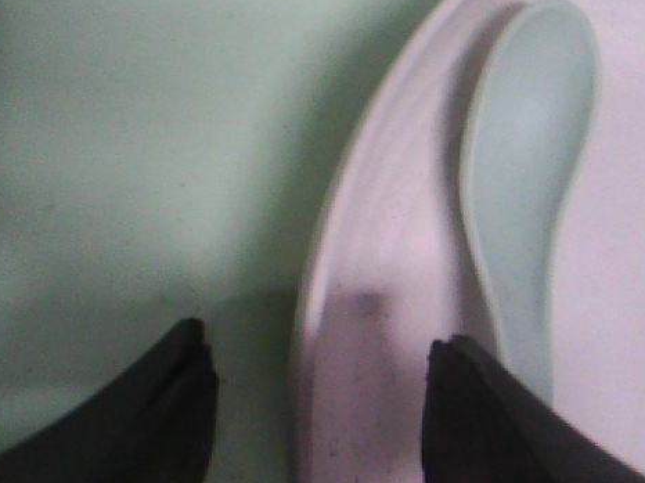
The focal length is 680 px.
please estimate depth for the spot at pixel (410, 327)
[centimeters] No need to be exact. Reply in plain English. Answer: The estimated depth of the spot at pixel (410, 327) from the camera is 15 cm.
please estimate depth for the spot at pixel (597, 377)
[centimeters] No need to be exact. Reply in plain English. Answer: The estimated depth of the spot at pixel (597, 377) from the camera is 18 cm.
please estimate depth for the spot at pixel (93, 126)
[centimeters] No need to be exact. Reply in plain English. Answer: The estimated depth of the spot at pixel (93, 126) from the camera is 12 cm.
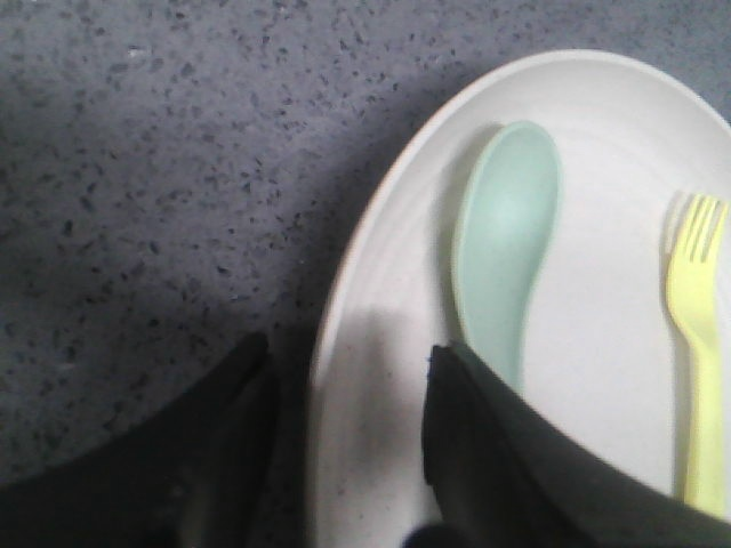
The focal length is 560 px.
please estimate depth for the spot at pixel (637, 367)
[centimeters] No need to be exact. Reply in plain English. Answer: The estimated depth of the spot at pixel (637, 367) from the camera is 20 cm.
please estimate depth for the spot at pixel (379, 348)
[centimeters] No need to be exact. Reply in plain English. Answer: The estimated depth of the spot at pixel (379, 348) from the camera is 15 cm.
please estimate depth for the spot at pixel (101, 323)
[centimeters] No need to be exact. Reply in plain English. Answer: The estimated depth of the spot at pixel (101, 323) from the camera is 12 cm.
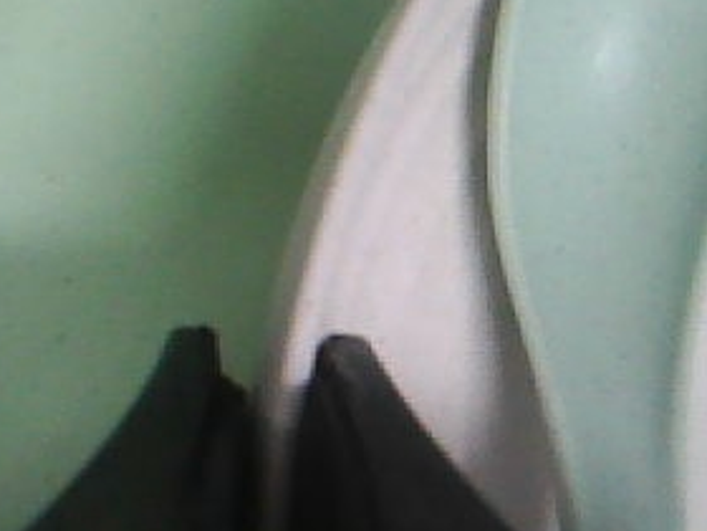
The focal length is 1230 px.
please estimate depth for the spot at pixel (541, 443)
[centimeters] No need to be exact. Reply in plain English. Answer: The estimated depth of the spot at pixel (541, 443) from the camera is 18 cm.
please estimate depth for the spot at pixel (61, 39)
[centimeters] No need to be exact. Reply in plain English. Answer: The estimated depth of the spot at pixel (61, 39) from the camera is 15 cm.
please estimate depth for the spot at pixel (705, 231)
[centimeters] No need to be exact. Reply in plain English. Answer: The estimated depth of the spot at pixel (705, 231) from the camera is 20 cm.
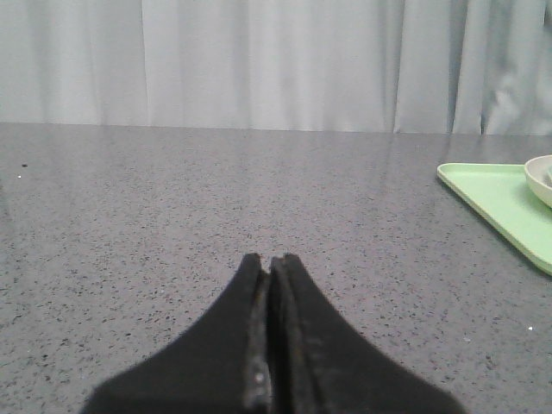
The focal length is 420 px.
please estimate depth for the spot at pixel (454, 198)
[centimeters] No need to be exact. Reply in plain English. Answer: The estimated depth of the spot at pixel (454, 198) from the camera is 46 cm.
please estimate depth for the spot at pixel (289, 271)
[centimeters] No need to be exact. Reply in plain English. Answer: The estimated depth of the spot at pixel (289, 271) from the camera is 11 cm.
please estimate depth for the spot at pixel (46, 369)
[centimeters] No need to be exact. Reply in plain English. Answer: The estimated depth of the spot at pixel (46, 369) from the camera is 22 cm.
